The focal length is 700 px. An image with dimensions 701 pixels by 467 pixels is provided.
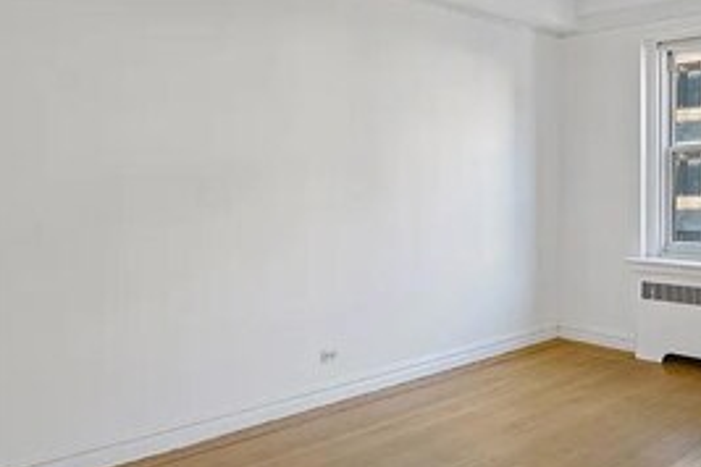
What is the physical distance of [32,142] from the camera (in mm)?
3332

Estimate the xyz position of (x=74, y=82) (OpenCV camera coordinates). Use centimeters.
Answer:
(-118, -69, 342)

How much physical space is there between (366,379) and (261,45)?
2.09 meters

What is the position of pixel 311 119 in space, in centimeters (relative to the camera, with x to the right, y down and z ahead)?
(-19, -68, 418)

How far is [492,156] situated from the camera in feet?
17.0

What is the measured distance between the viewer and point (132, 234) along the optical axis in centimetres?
362

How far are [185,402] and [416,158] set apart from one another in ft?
6.64

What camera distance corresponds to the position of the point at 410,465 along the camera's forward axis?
11.1 feet

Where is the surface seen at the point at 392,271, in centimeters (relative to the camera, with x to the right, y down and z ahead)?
(31, 24, 462)

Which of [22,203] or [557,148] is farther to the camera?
[557,148]

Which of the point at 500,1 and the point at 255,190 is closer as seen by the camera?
the point at 255,190

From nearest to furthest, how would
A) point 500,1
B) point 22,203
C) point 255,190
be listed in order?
1. point 22,203
2. point 255,190
3. point 500,1

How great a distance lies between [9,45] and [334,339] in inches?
88.3

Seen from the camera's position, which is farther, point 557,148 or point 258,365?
point 557,148

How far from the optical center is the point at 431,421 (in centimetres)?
395

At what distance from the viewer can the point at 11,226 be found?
331 cm

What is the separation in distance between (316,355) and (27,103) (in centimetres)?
198

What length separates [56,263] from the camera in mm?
3427

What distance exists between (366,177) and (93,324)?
67.6 inches

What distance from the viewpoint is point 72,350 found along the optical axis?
350 cm

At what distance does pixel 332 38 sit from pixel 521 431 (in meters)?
2.50

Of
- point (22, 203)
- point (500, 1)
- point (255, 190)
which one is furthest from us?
point (500, 1)

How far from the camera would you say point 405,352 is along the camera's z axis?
472 cm
